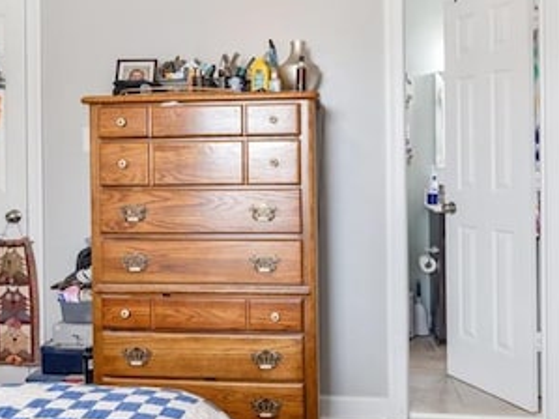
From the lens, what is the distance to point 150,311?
2.58m

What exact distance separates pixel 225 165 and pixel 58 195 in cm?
104

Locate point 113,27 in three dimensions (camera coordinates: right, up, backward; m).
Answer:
(-0.80, 0.87, -3.04)

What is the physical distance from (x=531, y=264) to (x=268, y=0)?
1709 millimetres

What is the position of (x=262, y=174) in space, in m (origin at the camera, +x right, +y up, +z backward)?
(-0.07, 0.14, -2.53)

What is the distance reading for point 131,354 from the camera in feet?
8.48

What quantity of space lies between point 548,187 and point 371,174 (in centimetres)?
76

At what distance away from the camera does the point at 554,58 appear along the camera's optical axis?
2.87 meters

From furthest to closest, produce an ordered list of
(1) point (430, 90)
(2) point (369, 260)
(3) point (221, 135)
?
(1) point (430, 90) → (2) point (369, 260) → (3) point (221, 135)

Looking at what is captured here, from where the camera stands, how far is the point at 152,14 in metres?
3.02

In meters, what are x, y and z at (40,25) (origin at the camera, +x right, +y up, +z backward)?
(-1.16, 0.89, -3.07)

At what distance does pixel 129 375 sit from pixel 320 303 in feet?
3.02

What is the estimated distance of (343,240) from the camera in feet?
9.93

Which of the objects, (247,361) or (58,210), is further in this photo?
(58,210)

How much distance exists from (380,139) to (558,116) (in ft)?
2.49

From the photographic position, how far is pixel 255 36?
2.98 m

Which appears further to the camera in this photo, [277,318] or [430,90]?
[430,90]

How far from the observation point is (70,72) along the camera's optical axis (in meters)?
3.08

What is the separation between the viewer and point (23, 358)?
323cm

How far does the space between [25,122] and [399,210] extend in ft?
5.99

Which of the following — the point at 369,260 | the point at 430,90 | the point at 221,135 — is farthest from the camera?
the point at 430,90

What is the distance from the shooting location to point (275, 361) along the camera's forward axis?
256 centimetres

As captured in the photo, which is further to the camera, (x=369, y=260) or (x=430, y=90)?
(x=430, y=90)
